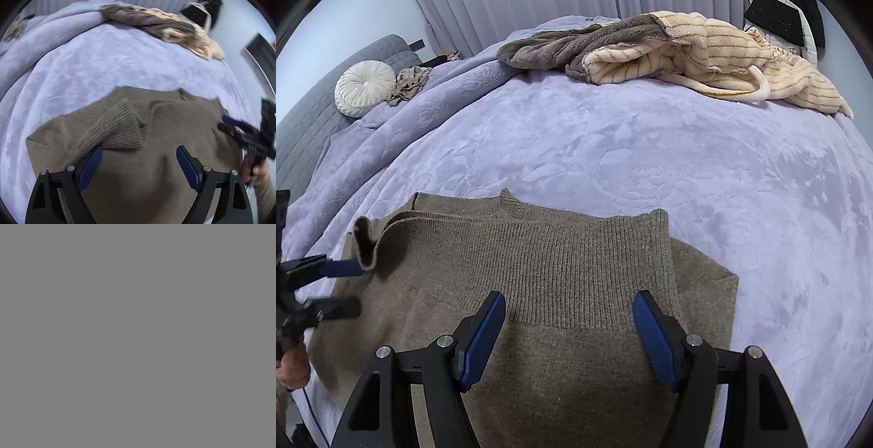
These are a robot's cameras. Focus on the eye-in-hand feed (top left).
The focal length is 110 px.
The camera is separated from the surface at 116,53 by 204 mm.
Measured in 3D, the distance from the ribbed cuff near 117,131 to the surface at 116,53 is 184 mm.
Relative to the camera, the ribbed cuff near 117,131 sits at a depth of 121 mm.
Relative to the camera, the surface at 113,129 sits at a depth of 116 mm.
By my estimate, the surface at 115,191 is 109 mm from the camera.
From the viewpoint of this photo, the surface at 162,129 is 169 mm away.
Looking at the surface at 165,69 and the surface at 214,81, the one further back is the surface at 214,81.
The actual distance between the surface at 165,69 and the surface at 141,92 is close to 112 mm.
